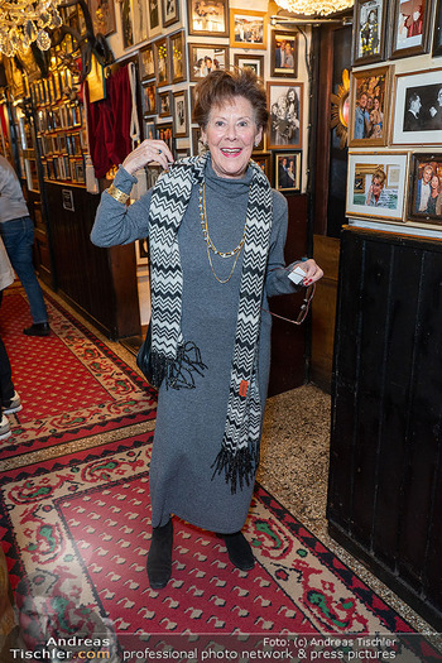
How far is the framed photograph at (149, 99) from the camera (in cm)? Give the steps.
Edge pixels: (148, 82), (149, 115)
Physical span: about 18.6 cm
Span in the image = sqrt((149 - 148)^2 + (115 - 82)^2) = 33 px
Focal length: about 530 px
Distance = focal length * physical span / span in the image = 530 * 18.6 / 33 = 298.7 cm
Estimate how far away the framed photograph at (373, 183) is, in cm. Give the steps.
Edge pixels: (377, 153), (378, 219)
Physical span: about 20.1 cm
Span in the image = sqrt((378 - 377)^2 + (219 - 153)^2) = 66 px
Distance = focal length * physical span / span in the image = 530 * 20.1 / 66 = 161.4 cm
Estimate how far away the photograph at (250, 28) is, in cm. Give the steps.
Edge pixels: (249, 9), (249, 48)
Physical span: about 19.9 cm
Span in the image = 48 - 9 = 39 px
Distance = focal length * physical span / span in the image = 530 * 19.9 / 39 = 270.4 cm
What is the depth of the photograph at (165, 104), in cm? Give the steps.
Edge pixels: (164, 91), (165, 117)
Physical span: about 14.4 cm
Span in the image = sqrt((165 - 164)^2 + (117 - 91)^2) = 26 px
Distance = focal length * physical span / span in the image = 530 * 14.4 / 26 = 293.5 cm
